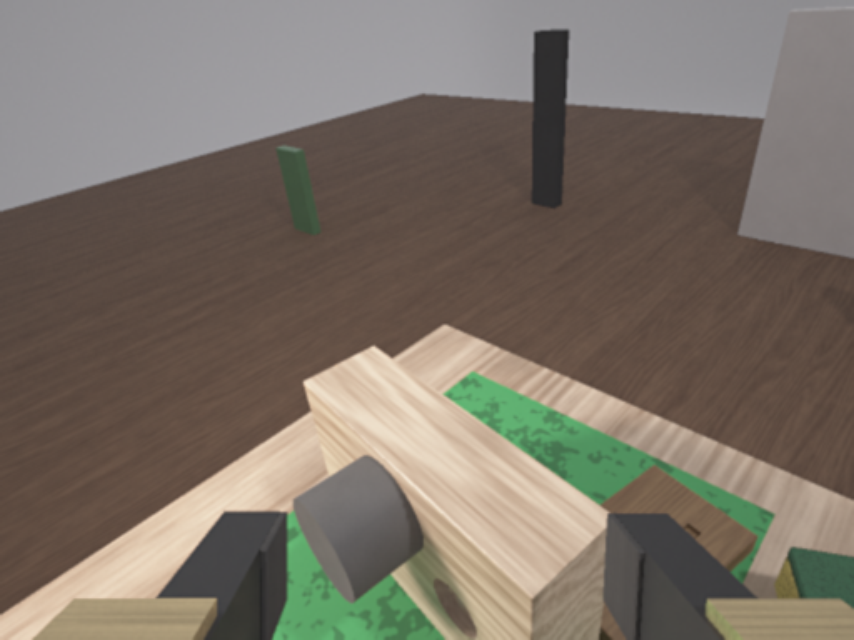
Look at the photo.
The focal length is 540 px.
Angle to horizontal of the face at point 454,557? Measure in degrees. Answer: around 90°
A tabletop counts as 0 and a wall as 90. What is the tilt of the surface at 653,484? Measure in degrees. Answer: around 0°
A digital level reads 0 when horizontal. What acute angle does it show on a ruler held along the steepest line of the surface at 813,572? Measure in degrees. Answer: around 0°
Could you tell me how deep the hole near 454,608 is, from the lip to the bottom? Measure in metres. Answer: around 0.007 metres
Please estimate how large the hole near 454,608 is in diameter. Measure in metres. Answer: around 0.029 metres
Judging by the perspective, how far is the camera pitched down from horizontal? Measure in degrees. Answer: around 32°
